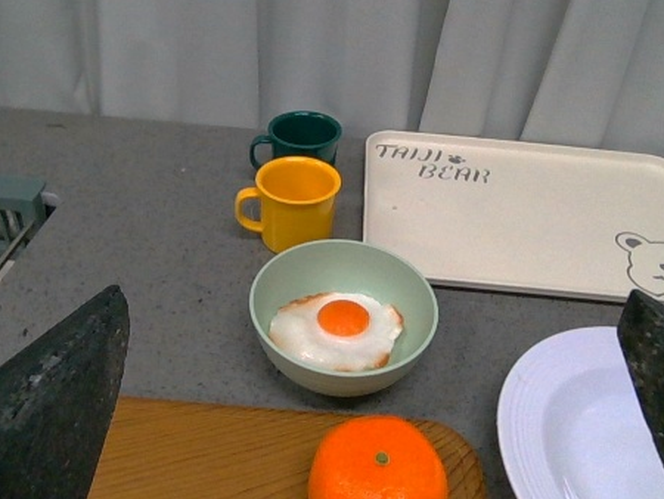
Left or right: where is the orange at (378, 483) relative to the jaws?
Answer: right
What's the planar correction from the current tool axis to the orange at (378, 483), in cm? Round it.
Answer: 2 centimeters right, then 21 centimeters down
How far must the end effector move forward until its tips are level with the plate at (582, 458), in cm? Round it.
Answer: 17 centimeters
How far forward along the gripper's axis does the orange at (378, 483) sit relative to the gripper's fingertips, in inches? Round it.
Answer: 4 inches
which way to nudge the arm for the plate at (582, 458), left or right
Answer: right
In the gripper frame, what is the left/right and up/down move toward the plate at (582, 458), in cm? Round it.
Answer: 17 centimeters right, then 27 centimeters down
